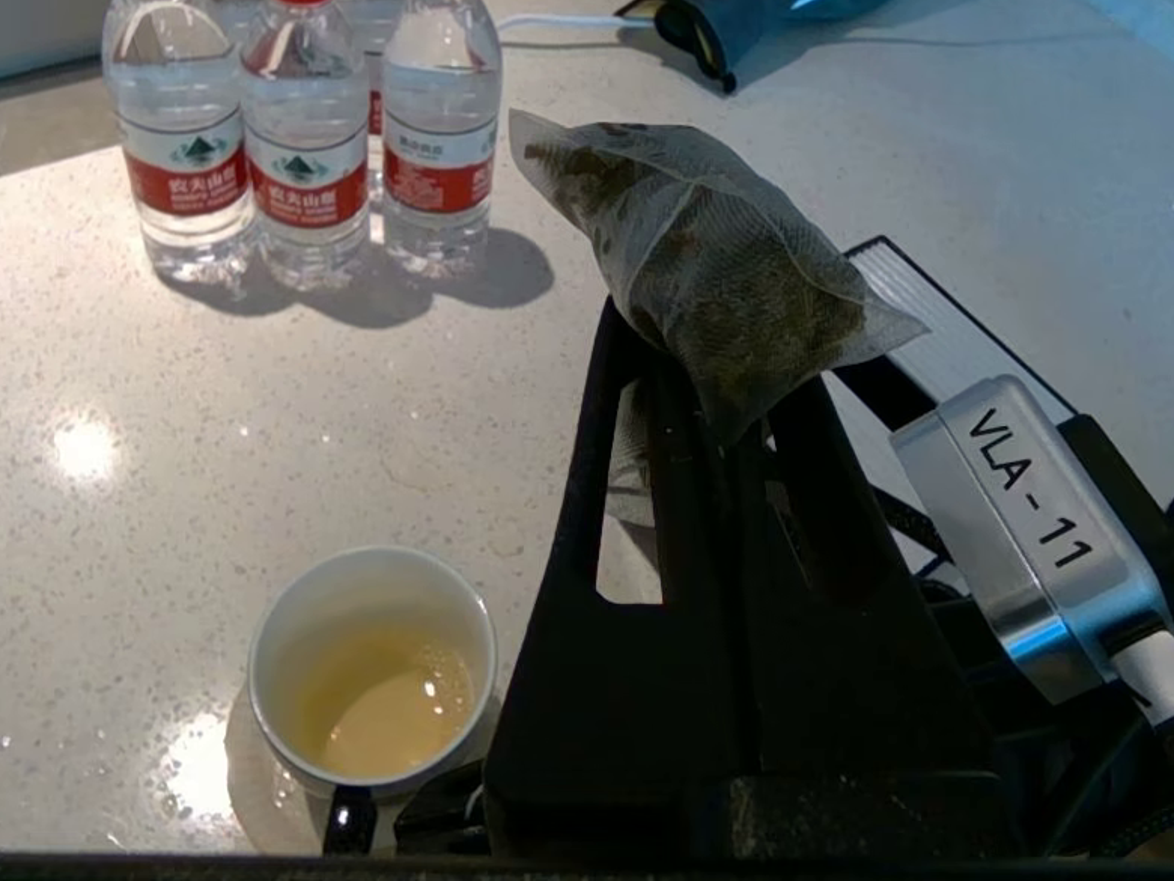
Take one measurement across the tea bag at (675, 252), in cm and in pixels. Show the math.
Actual size ≈ 2.4 cm
Opposite edges: (614, 299), (768, 183)
Size in the image = √((768 − 614)² + (299 − 183)²) = 193 px
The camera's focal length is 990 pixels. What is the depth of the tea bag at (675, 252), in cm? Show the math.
Depth = focal length × actual size / size in the image = 990 × 2.4 / 193 = 12.3 cm
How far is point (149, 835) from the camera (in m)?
0.397
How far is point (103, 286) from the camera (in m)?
0.550
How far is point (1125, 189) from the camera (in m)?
0.757
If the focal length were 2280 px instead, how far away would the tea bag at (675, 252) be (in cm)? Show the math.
Depth = focal length × actual size / size in the image = 2280 × 2.4 / 193 = 28.4 cm
